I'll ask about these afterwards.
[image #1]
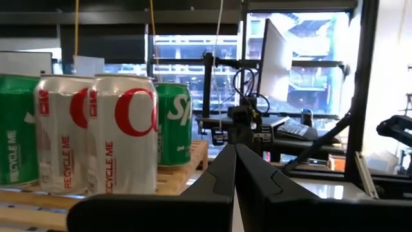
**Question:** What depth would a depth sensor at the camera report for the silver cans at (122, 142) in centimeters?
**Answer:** It's about 18 centimeters away.

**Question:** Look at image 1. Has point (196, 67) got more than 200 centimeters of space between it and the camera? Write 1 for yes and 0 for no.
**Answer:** 1

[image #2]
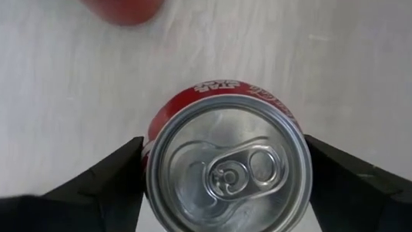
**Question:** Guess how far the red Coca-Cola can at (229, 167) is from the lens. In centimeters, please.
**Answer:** It's about 8 centimeters away.

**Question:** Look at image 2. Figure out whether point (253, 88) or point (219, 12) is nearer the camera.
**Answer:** Point (253, 88), it seems.

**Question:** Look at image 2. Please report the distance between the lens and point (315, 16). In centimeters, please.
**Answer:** 20 centimeters, roughly.

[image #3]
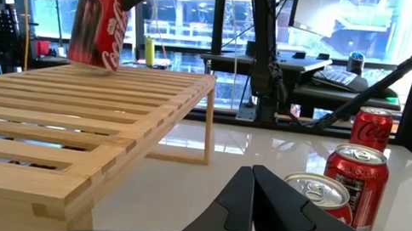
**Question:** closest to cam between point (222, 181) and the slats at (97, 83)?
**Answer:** the slats at (97, 83)

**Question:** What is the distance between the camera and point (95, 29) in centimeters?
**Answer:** Approximately 38 centimeters.

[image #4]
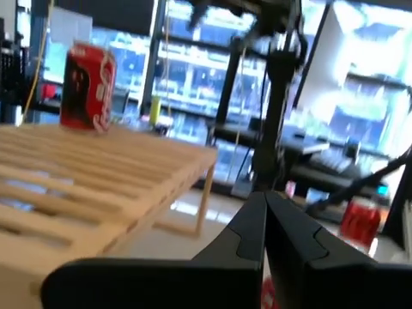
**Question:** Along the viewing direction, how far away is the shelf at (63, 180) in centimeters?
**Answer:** It's 23 centimeters away.

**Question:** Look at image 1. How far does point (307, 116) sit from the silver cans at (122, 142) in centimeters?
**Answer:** My estimate is 275 centimeters.

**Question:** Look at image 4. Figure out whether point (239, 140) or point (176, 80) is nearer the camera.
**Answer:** It's point (239, 140).

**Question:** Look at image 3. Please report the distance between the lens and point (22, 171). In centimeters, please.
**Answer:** About 13 centimeters.

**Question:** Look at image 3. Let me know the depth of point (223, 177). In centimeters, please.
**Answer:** Point (223, 177) sits about 48 centimeters away.

